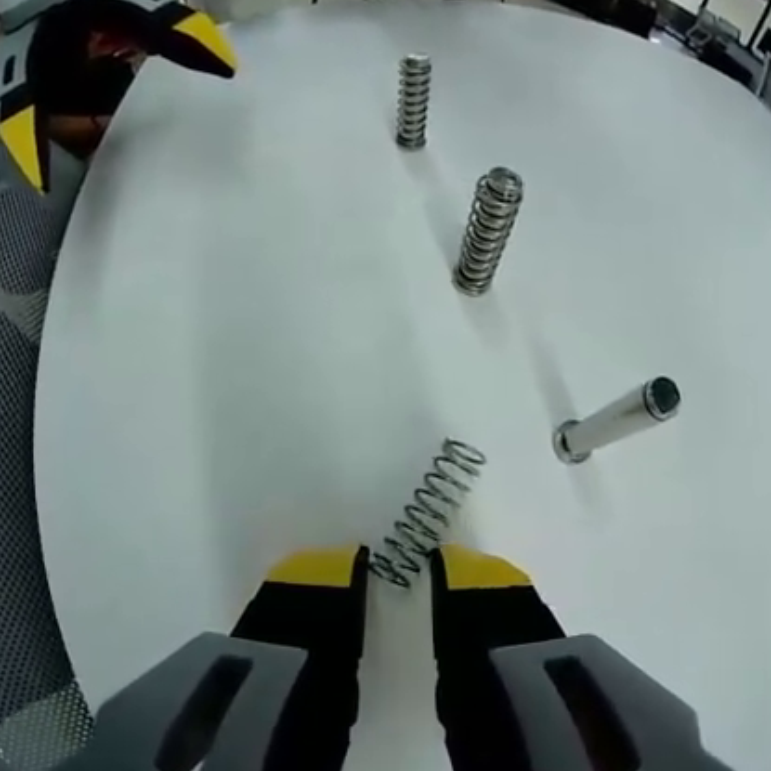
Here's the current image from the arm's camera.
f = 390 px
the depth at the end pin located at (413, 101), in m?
Around 0.163 metres.

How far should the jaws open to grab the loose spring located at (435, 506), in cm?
Around 1.6 centimetres.

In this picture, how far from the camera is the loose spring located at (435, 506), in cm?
Around 12.9 centimetres.

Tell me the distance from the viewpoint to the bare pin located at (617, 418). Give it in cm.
Around 9.9 centimetres.

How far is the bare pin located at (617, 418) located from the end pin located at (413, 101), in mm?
Around 172 millimetres.

